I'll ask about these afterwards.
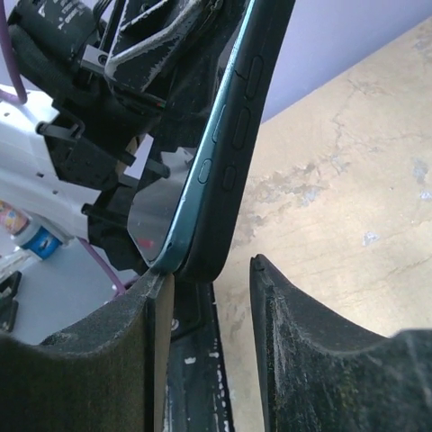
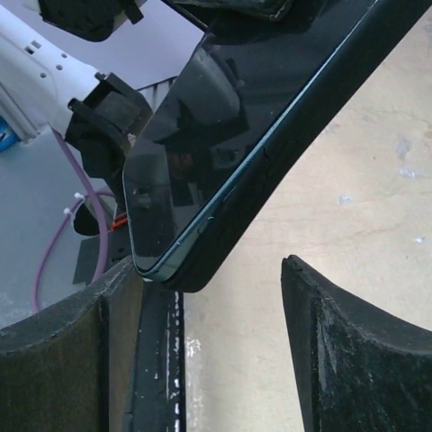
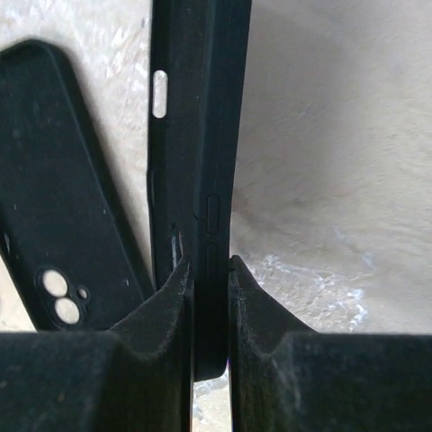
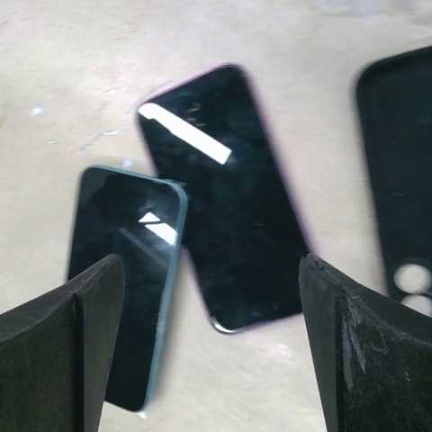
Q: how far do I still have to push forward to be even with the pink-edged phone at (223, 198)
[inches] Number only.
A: 2.7
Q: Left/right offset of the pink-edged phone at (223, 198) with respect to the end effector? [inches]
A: right 0.2
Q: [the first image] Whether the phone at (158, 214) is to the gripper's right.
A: No.
